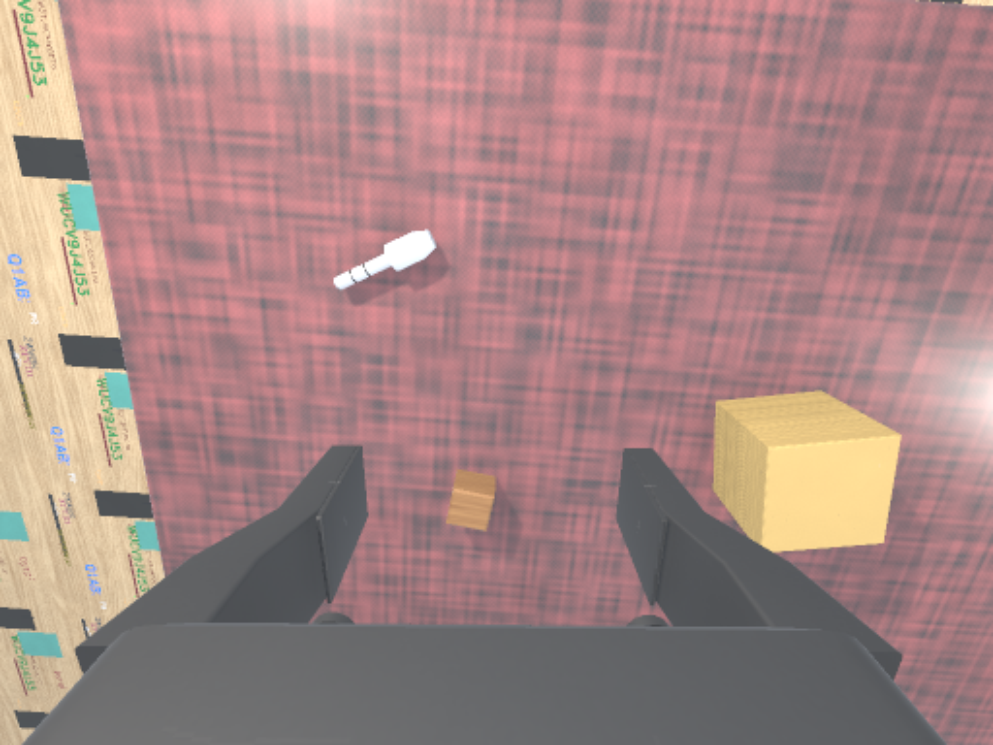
If I'm the end effector, what's the offset to the cube @ <472, 499> from my fingertips in millimeters?
Answer:
11 mm left, then 76 mm down, then 107 mm forward
Give me the in-plane correction for aiming the gripper at the plug. (in millimeters)
Answer:
44 mm left, then 45 mm up
Q: fingertip offset to the point at <408, 619> in gripper frame in millimeters?
Answer:
55 mm left, then 180 mm down, then 129 mm forward
how far do my fingers have to go to hit the point at <984, 94>, each way
(in millimeters)
Answer:
210 mm right, then 112 mm up, then 125 mm forward
